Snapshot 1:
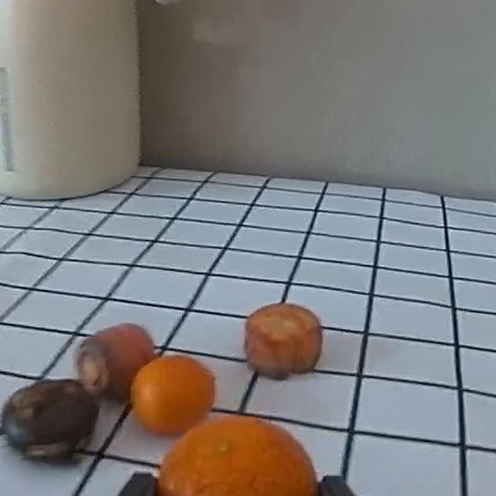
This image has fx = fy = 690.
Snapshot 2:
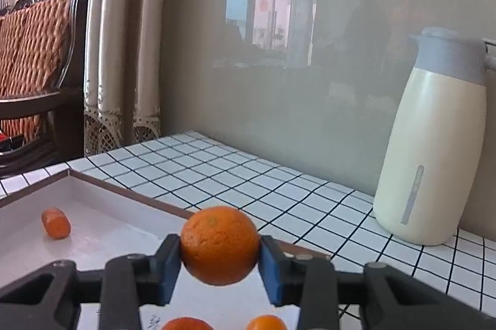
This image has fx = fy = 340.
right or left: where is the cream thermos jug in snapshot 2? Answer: right
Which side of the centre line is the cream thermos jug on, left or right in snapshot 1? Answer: left
